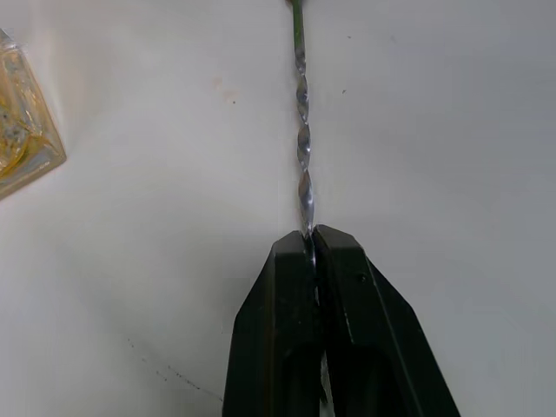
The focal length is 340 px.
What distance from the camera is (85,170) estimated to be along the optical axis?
0.450 feet

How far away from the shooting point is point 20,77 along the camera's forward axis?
0.166 metres

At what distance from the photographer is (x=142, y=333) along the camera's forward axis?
0.101 meters

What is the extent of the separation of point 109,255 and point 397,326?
3.75 inches

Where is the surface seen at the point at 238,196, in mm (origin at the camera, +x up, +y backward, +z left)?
(4, -115, 13)

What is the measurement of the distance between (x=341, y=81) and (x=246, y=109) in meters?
0.038

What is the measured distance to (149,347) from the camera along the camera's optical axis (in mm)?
99

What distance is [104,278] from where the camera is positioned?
0.112m

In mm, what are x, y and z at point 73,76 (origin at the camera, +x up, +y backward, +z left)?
(65, -169, 102)

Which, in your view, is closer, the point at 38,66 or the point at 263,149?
the point at 263,149

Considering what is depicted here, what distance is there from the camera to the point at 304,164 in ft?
0.380

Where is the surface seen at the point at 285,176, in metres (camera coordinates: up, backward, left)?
(0.010, -0.115, -0.003)

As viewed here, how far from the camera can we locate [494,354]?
3.31 inches

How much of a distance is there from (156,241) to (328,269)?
0.215 feet

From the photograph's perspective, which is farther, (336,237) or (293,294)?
(336,237)

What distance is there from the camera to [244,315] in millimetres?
67

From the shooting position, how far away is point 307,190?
0.111 m

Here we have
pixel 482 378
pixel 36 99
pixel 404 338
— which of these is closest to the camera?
pixel 404 338

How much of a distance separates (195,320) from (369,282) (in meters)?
0.056

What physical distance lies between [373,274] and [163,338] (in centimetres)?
6.5

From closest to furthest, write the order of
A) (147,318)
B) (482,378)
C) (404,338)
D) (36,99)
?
(404,338) → (482,378) → (147,318) → (36,99)

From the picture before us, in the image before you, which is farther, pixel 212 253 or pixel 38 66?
pixel 38 66
